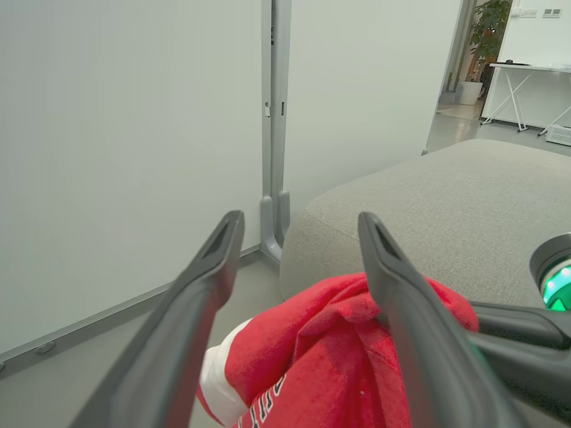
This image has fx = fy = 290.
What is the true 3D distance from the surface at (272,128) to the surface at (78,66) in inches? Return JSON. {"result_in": 17.6}
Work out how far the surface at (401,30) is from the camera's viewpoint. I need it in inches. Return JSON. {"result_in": 38.2}
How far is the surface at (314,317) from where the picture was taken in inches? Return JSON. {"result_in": 5.0}
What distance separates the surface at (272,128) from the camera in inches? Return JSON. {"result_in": 31.0}
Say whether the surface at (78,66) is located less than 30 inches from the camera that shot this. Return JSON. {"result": true}
